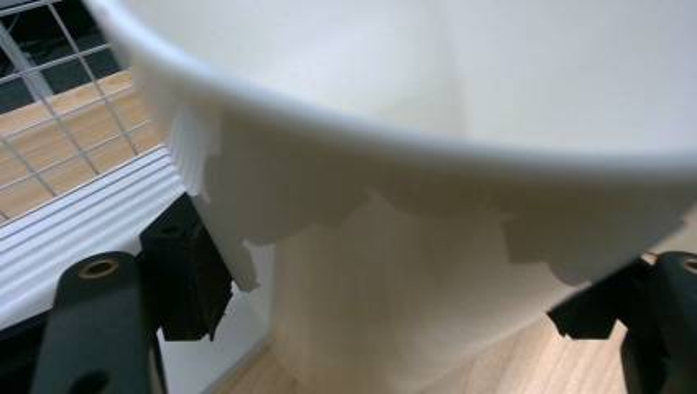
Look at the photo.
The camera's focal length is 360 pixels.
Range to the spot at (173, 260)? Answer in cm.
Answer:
7.2
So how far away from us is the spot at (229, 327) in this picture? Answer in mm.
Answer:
166
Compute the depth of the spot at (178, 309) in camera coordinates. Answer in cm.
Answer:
7.6
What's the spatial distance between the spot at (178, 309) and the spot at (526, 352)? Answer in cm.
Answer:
16.8
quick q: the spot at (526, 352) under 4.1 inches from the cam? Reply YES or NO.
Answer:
NO
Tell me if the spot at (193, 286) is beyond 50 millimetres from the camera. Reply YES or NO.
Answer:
YES
